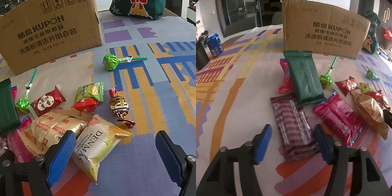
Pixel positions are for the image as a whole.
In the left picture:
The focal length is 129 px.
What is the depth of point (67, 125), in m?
0.122
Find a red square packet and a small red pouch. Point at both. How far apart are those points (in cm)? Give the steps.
Red square packet: at (49, 103), depth ≈ 16.0 cm
Small red pouch: at (84, 105), depth ≈ 13.8 cm
Gap across the image ≈ 5.7 cm
Depth gap = 16.0 - 13.8 = 2.2 cm
Distance = sqrt(gap across the image^2 + depth gap^2) = sqrt(5.7^2 + 2.2^2) = 6.1 cm
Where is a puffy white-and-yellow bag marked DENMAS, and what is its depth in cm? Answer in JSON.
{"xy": [97, 147], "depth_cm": 10.6}
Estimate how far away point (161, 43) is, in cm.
24.4
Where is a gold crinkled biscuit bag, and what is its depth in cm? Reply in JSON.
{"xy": [55, 128], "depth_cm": 11.2}
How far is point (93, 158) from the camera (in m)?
0.101
